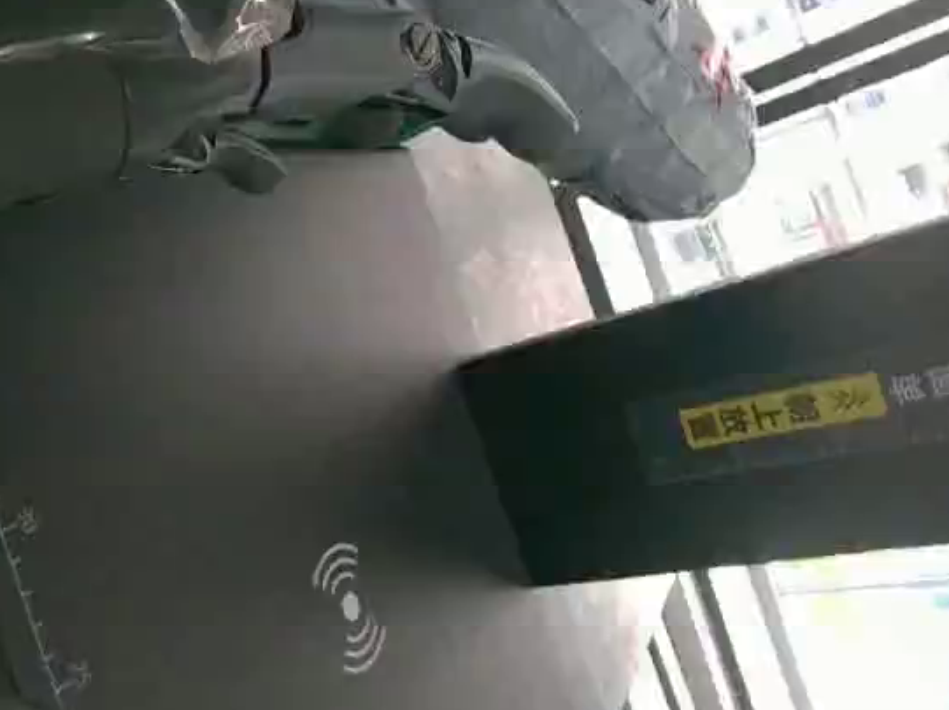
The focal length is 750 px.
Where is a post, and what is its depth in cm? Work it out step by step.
Position in the image: (821, 405)
Endpoints: (784, 271), (866, 549)
Apparent span = sqrt((866 - 784)^2 + (549 - 271)^2) = 290 px
Real span ≈ 13.2 cm
Distance = focal length * real span / apparent span = 750 * 13.2 / 290 = 34.1 cm
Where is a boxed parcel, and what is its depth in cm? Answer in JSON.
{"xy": [611, 37], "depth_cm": 20.4}
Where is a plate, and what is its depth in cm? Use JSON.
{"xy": [242, 425], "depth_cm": 30.6}
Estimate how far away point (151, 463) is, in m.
0.26
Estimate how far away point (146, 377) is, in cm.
26.9
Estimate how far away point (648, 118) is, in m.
0.21
